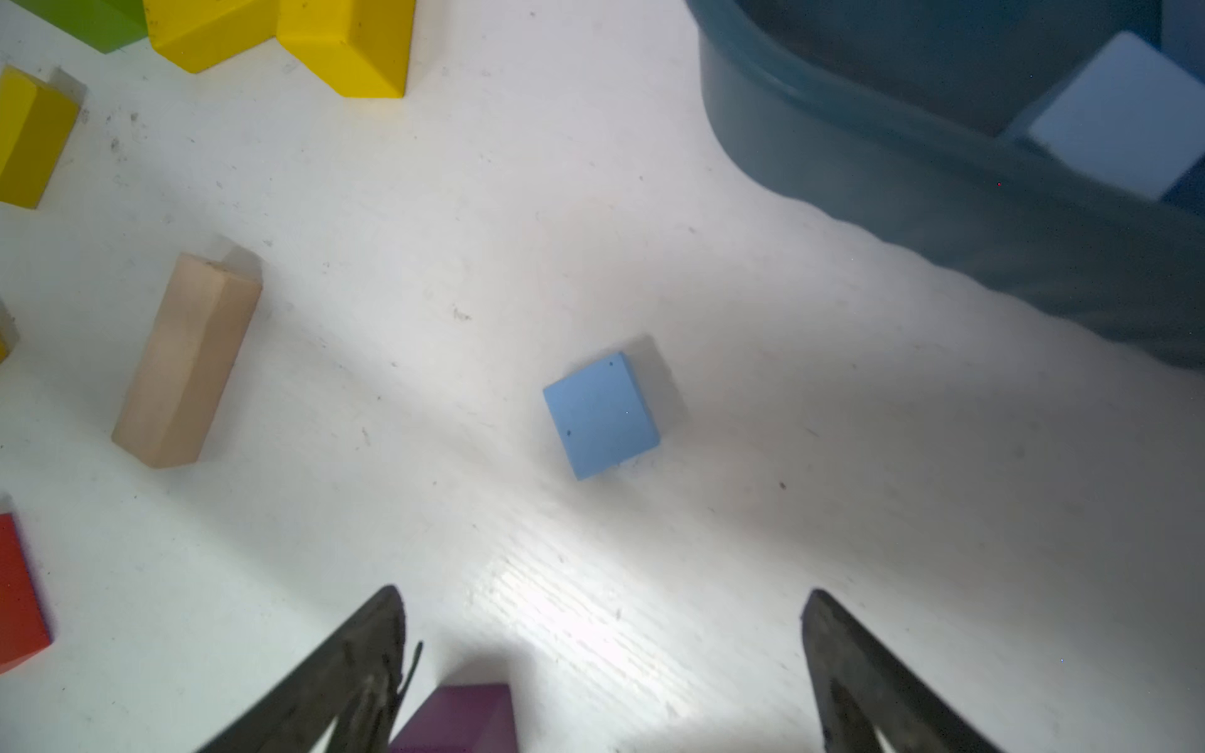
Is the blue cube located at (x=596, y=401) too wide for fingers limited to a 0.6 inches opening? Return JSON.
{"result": true}
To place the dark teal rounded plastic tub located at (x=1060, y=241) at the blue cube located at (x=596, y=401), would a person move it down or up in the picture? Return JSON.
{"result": "down"}
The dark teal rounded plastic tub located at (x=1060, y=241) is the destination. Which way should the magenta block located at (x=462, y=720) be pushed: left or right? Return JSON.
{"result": "right"}
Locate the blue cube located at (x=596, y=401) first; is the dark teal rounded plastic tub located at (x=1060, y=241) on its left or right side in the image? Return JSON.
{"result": "right"}
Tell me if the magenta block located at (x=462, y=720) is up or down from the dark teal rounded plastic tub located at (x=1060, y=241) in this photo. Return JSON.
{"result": "down"}
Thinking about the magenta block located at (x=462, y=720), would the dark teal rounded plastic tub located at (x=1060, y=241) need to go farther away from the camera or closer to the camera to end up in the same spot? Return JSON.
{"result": "farther"}
